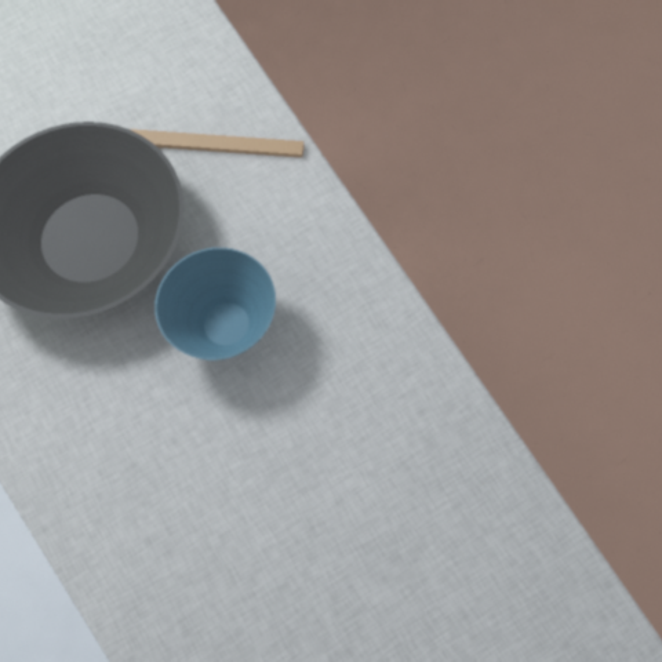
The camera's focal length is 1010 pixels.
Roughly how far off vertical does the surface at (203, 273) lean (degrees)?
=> 30 degrees
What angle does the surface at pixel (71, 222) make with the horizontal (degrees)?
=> 0 degrees
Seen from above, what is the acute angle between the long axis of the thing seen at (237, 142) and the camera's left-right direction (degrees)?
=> 7 degrees
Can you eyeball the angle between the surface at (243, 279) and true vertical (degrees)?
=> 32 degrees
